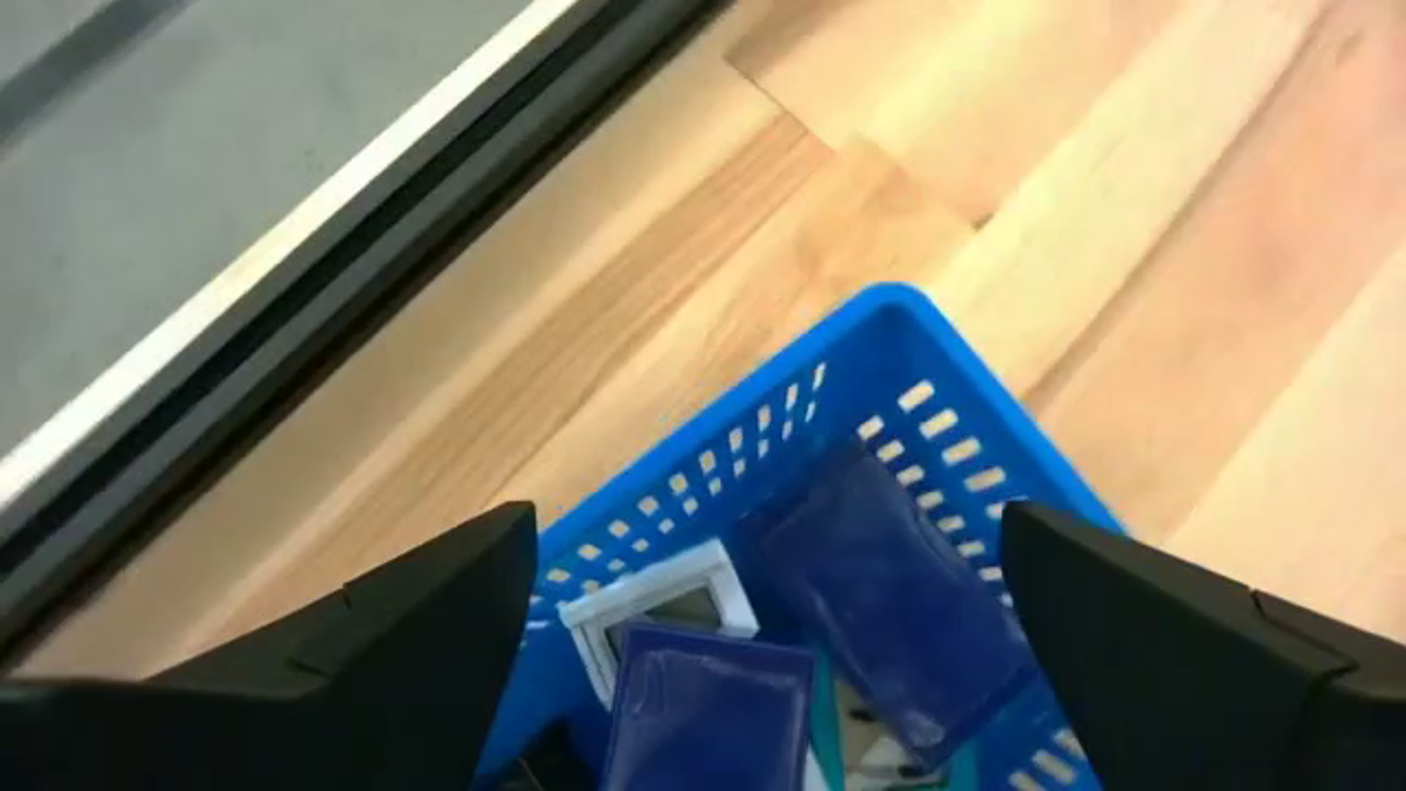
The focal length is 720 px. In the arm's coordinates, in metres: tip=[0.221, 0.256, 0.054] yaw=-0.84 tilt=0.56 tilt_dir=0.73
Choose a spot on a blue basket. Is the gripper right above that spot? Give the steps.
Blue basket: pixel (882, 374)
Going straight down, the gripper lands at: (758, 532)
Offset right in the picture ≈ 0.026 m
Offset up in the picture ≈ 0.032 m
Picture right, in the arm's axes = (cos(yaw), sin(yaw)) = (cos(-0.84), sin(-0.84)) = (0.667, -0.745)
Picture up, in the arm's axes = (-sin(yaw), cos(yaw)) = (0.745, 0.667)
Move = offset right · picture right + offset up · picture up = 0.026 · (0.667, -0.745) + 0.032 · (0.745, 0.667) = (0.041, 0.002) m
New position = tip + move = (0.221, 0.256) + (0.041, 0.002) = (0.262, 0.258) m
Length of the move = √(0.041² + 0.002²) = 0.041 m
Lined up (within 0.02 m)? 0.041 ≥ 0.02, so no
